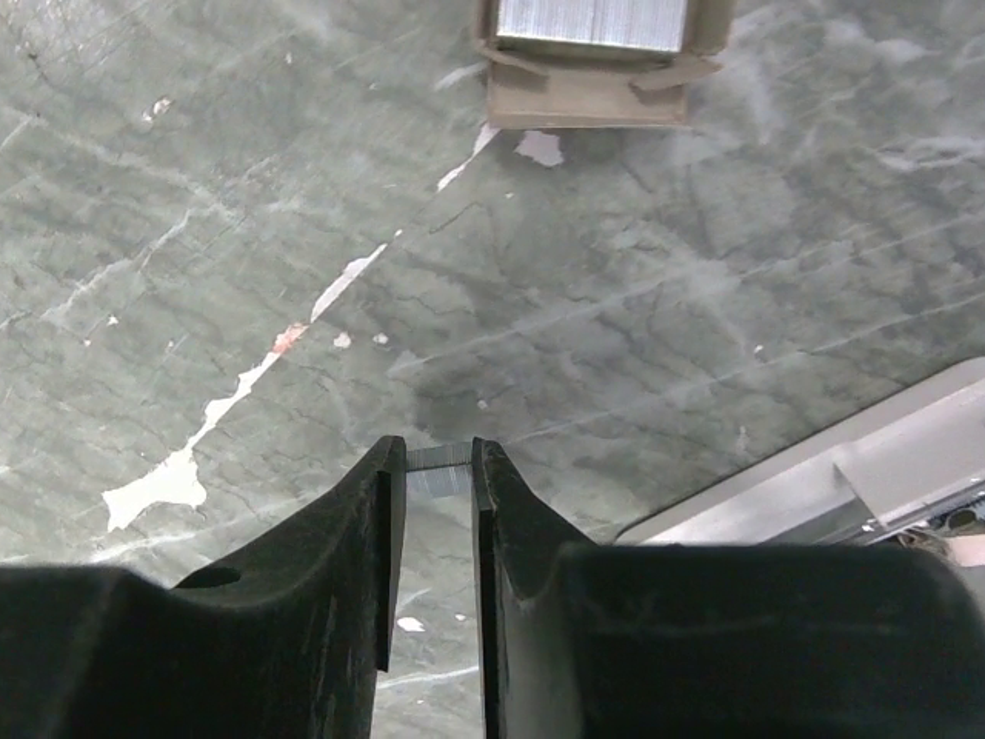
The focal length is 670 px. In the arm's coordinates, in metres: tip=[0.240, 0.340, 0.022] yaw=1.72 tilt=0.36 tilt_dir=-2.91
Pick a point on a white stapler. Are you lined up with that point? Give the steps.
White stapler: pixel (865, 459)
Where the gripper would land: (444, 415)
Gap right in the image ≈ 0.096 m
Gap up in the image ≈ -0.003 m
Image right, in the arm's axes = (cos(yaw), sin(yaw)) = (cos(1.72), sin(1.72)) = (-0.149, 0.989)
Image up, in the arm's axes = (-sin(yaw), cos(yaw)) = (-0.989, -0.149)
Move = gap right × image right + gap up × image up = 0.096 × (-0.149, 0.989) + (-0.003) × (-0.989, -0.149) = (-0.011, 0.095) m
New position = tip + move = (0.240, 0.340) + (-0.011, 0.095) = (0.229, 0.435) m
Length of the move = √((-0.011)² + 0.095²) = 0.096 m
Lined up (within 0.02 m)? 0.096 ≥ 0.02, so no
